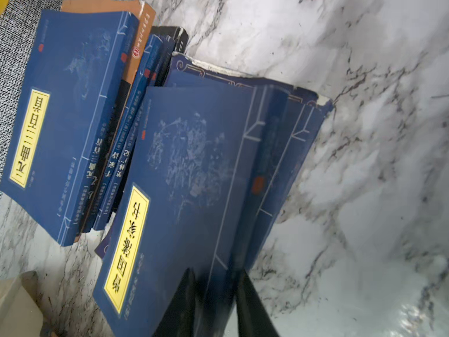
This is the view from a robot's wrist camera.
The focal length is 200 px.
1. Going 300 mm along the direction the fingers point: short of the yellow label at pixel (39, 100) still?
No
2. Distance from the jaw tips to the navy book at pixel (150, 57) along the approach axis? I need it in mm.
138 mm
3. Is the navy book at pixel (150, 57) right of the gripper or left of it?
Left
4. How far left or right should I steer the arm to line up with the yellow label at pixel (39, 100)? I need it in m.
Left by 0.186 m
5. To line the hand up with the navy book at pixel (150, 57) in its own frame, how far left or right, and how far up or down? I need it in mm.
Left by 62 mm, then up by 94 mm
